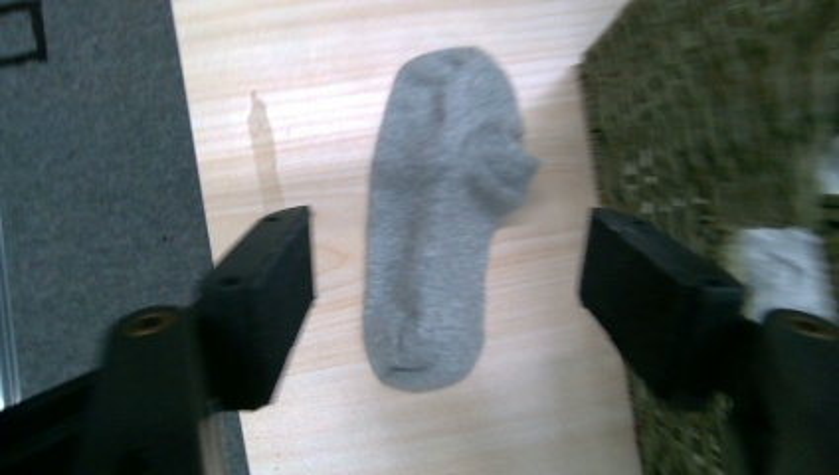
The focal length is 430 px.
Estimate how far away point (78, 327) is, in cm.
78.2
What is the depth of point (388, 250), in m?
0.193
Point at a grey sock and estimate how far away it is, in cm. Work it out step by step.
Location: (442, 210)
Edges: (393, 387), (484, 53)
Apparent size = √((484 − 393)² + (387 − 53)²) = 346 px
Physical size ≈ 15.8 cm
Distance from the camera = focal length × physical size / apparent size = 430 × 15.8 / 346 = 19.6 cm
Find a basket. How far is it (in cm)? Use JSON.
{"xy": [715, 119], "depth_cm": 12.6}
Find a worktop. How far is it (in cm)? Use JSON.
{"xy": [299, 101], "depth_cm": 19.8}
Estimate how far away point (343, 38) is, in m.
0.200
